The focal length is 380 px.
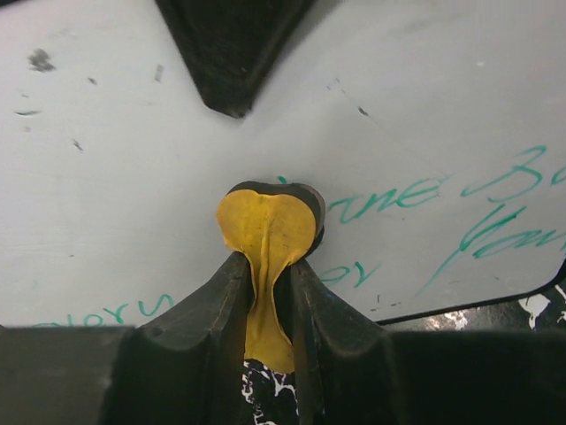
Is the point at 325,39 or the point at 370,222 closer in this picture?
the point at 325,39

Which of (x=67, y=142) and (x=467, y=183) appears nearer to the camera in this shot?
(x=67, y=142)

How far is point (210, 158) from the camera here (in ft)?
0.44

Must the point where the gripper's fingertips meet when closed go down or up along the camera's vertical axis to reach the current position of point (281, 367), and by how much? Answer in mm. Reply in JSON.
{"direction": "down", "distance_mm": 39}

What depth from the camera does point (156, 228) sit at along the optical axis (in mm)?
158

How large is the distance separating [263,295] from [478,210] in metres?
0.10

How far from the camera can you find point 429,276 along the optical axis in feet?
0.64

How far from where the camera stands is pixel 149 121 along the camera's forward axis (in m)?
0.12

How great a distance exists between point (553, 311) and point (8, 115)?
10.81 inches

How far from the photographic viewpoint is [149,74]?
0.11 m

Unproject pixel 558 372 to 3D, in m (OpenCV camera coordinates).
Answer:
(0.022, 0.013, 0.031)

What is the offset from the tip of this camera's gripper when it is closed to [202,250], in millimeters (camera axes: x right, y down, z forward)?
(-30, -2, 20)

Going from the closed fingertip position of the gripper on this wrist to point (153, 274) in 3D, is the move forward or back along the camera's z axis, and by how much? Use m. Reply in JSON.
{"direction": "forward", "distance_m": 0.030}

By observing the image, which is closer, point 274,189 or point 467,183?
point 274,189

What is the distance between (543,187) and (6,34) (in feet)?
0.62

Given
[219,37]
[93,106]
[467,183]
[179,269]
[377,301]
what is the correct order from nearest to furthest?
[219,37]
[93,106]
[467,183]
[179,269]
[377,301]

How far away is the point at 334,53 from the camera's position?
109 millimetres

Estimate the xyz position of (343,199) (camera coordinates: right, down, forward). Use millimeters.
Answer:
(24, -5, 151)

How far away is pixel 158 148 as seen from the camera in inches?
5.07

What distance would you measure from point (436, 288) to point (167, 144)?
0.507ft

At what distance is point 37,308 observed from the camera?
191mm

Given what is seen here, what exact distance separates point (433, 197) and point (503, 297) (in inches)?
4.07

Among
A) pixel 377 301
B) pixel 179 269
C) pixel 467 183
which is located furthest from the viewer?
pixel 377 301

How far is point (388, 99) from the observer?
121 mm

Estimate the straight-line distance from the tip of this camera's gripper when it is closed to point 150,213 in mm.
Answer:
50

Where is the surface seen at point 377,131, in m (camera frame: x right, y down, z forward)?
(0.032, -0.027, 0.129)

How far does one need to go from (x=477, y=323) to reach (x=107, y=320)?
209mm
